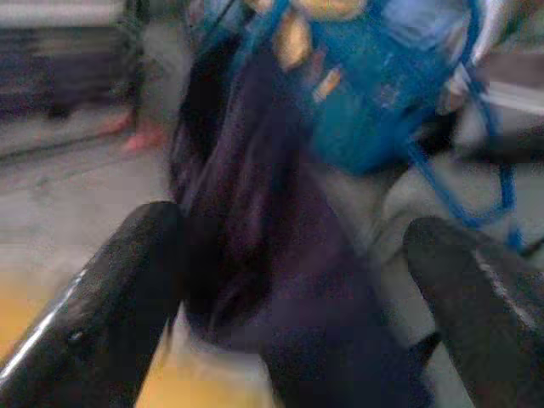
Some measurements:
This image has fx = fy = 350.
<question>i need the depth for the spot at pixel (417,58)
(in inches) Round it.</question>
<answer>Depth: 23in.</answer>
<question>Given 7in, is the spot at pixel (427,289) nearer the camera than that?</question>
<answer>yes</answer>
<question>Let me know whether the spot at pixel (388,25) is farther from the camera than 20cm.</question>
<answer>yes</answer>
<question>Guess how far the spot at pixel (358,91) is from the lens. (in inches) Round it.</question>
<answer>Its depth is about 23in.</answer>
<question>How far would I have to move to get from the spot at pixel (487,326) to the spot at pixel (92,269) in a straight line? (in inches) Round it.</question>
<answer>About 3in apart.</answer>
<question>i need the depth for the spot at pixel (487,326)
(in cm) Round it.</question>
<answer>Somewhere near 7cm.</answer>
